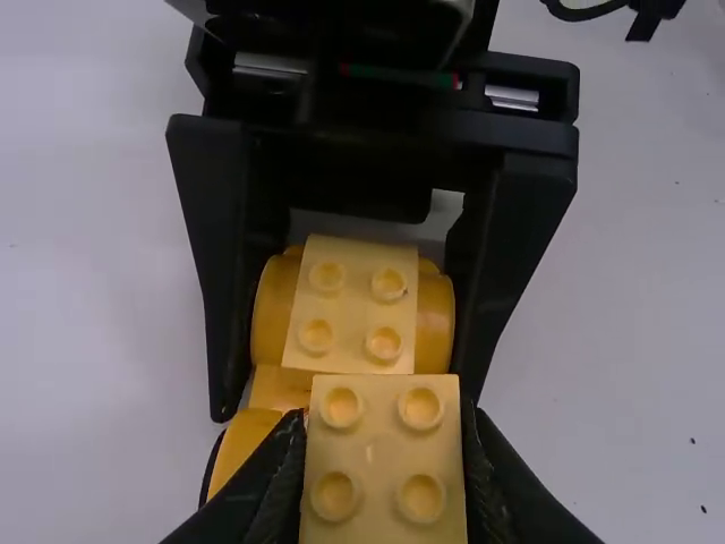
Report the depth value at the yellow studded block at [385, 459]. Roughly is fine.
88 mm
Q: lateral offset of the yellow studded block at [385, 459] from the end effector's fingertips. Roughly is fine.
Right: 2 mm
